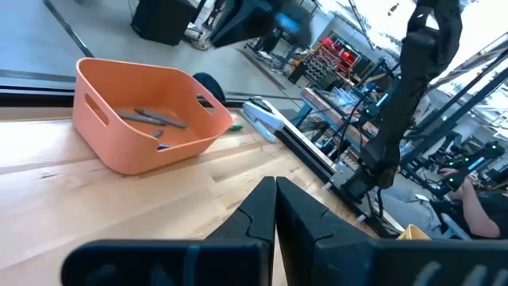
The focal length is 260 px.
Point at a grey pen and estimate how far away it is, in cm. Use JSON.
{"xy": [141, 111], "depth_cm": 41.5}
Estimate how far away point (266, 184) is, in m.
0.094
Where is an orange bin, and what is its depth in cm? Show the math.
Pixel: (121, 86)
Edge pixels: (73, 112), (226, 129)
Apparent size = sqrt((226 - 73)^2 + (129 - 112)^2) = 154 px
Real size: about 20.6 cm
Depth = focal length * real size / apparent size = 260 * 20.6 / 154 = 34.8 cm
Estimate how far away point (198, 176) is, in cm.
39.0
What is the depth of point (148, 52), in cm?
288.5
